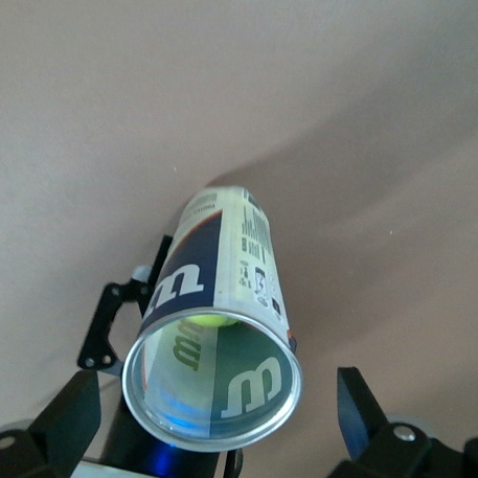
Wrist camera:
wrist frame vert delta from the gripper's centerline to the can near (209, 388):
down 1.2 inches
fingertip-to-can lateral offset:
left 0.3 inches
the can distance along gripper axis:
1.8 inches
